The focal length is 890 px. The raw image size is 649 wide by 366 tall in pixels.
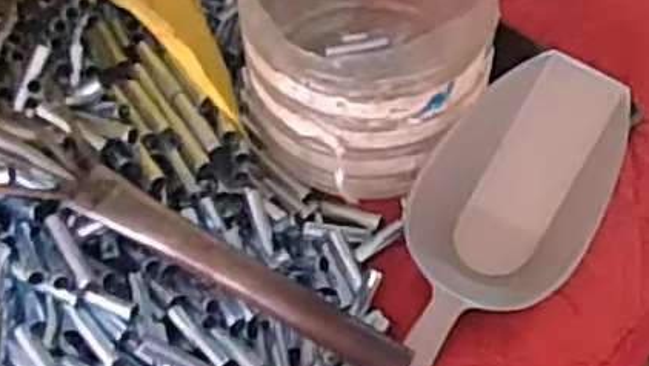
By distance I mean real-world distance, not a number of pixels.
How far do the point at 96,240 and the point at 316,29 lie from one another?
245 mm

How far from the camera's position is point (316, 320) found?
493mm

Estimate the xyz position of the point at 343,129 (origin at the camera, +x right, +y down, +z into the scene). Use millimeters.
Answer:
(12, -31, 540)

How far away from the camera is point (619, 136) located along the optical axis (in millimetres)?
549

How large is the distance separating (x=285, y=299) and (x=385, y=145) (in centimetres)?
11.4

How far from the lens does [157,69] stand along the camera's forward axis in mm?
588

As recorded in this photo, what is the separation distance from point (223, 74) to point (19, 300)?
19.1cm

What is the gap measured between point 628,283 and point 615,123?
4.04 inches

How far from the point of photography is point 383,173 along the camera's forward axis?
1.863 feet

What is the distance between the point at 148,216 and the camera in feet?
1.698

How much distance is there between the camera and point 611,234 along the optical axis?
1.854 ft

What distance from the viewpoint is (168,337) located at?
1.724 feet

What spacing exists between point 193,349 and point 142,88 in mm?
171

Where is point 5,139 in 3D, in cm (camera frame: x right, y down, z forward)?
(-18.8, -2.5, 54.8)

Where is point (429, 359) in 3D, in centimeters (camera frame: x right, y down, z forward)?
(6.0, 10.1, 50.2)

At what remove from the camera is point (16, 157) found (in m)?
0.539

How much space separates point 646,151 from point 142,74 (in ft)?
1.117

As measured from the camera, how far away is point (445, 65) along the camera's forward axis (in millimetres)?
510
